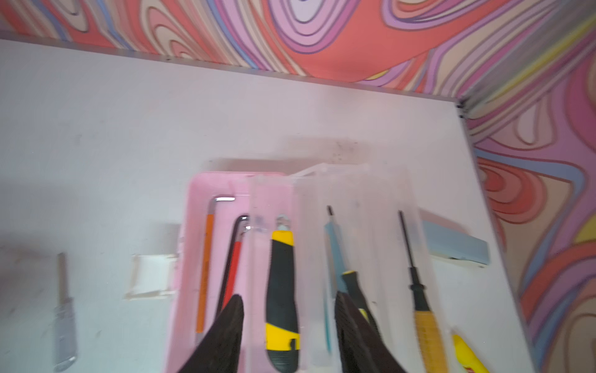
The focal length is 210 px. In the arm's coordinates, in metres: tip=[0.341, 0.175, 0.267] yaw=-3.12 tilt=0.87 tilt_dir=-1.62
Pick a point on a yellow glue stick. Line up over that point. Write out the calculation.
Yellow glue stick: pixel (468, 360)
Spot straight below the gripper: (272, 290)
Gap right in the picture: about 0.288 m
Gap up in the picture: about -0.092 m
Picture right, in the arm's axes = (cos(yaw), sin(yaw)) = (cos(-3.12), sin(-3.12)) = (-1.000, -0.022)
Picture up, in the arm's axes = (-sin(yaw), cos(yaw)) = (0.022, -1.000)
Move = gap right * picture right + gap up * picture up = 0.288 * (-1.000, -0.022) + (-0.092) * (0.022, -1.000) = (-0.290, 0.086) m
Goal = tip + move = (0.341, 0.175) + (-0.290, 0.086) = (0.051, 0.261) m
Distance to move = sqrt((-0.290)^2 + 0.086^2) = 0.302 m
Lined up before the move (within 0.02 m)? 0.302 >= 0.02, so no
